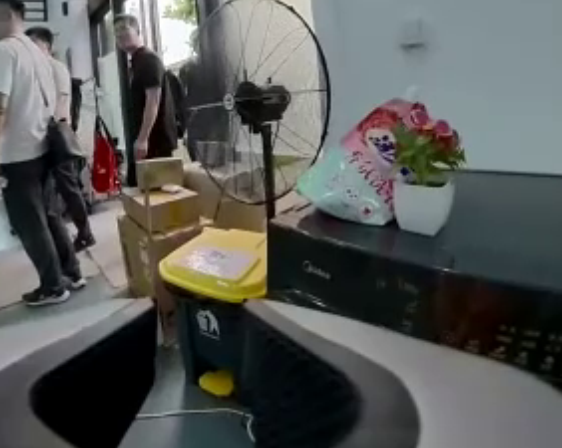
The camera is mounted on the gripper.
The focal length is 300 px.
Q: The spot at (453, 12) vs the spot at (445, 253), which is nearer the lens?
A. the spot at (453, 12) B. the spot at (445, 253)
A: B. the spot at (445, 253)
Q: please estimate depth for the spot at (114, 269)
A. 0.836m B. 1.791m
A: B. 1.791m
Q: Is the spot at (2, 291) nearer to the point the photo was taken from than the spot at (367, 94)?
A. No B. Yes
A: A. No
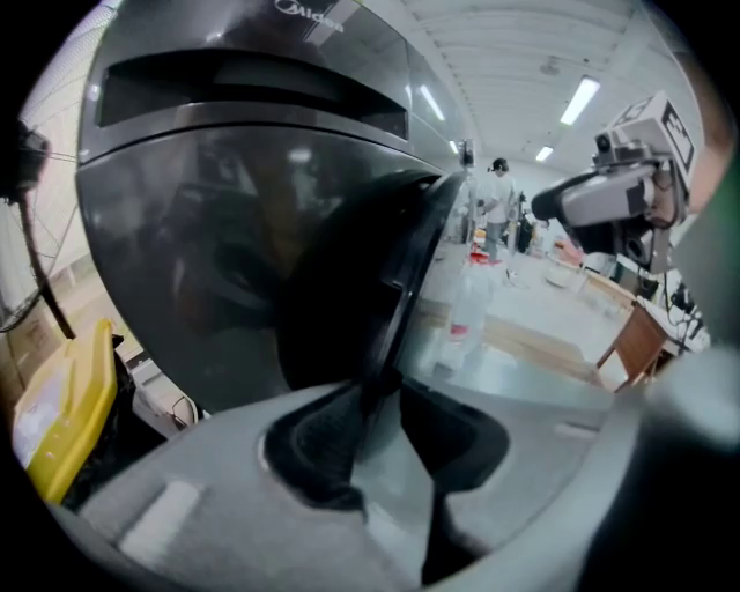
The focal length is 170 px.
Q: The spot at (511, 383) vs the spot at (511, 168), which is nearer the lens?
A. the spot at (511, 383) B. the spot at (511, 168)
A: A. the spot at (511, 383)
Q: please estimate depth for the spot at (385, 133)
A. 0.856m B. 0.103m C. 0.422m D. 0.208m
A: B. 0.103m
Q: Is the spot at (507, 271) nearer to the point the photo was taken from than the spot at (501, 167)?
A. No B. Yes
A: A. No
